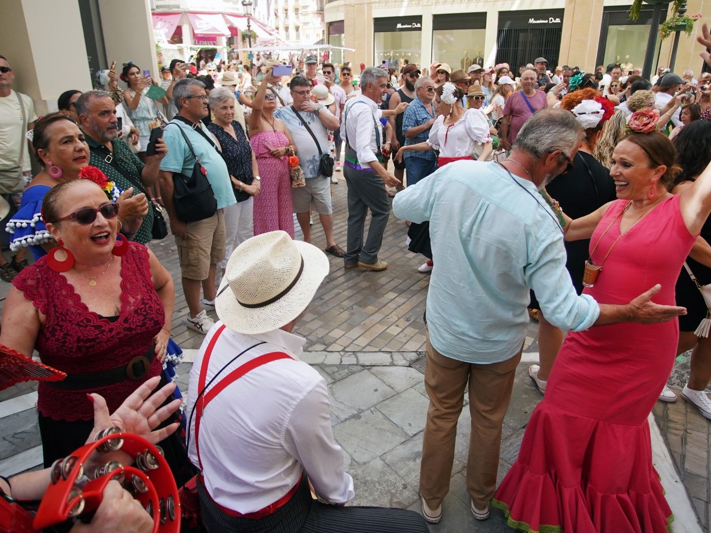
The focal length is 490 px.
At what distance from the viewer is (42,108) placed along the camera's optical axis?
573 cm

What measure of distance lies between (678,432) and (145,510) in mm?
3362

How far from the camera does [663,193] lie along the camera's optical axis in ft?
7.65

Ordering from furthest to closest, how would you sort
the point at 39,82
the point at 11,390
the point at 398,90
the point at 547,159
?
the point at 398,90, the point at 39,82, the point at 11,390, the point at 547,159

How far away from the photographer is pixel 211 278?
476cm

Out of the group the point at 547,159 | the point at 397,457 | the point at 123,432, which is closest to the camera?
the point at 123,432

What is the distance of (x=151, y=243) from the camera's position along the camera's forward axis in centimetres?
661

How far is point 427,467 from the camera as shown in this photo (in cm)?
256

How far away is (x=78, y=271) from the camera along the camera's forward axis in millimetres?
2190

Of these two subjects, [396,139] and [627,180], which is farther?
[396,139]

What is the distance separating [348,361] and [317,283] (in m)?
2.32

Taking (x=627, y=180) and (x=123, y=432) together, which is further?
(x=627, y=180)

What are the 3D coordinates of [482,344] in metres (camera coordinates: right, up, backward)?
(0.58, -0.35, -2.26)

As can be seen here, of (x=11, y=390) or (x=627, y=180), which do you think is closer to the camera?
(x=627, y=180)

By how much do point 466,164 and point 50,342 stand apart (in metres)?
1.91

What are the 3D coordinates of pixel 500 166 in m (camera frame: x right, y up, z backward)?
(0.63, 0.44, -2.10)

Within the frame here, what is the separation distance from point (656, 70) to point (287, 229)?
699 inches

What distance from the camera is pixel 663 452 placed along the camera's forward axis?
10.1ft

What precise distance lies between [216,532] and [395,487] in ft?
4.39

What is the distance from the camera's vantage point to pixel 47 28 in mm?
5679

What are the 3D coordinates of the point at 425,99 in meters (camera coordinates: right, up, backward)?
(0.95, 2.25, -6.46)

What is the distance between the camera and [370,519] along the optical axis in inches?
72.4

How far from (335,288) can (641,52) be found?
23.2m
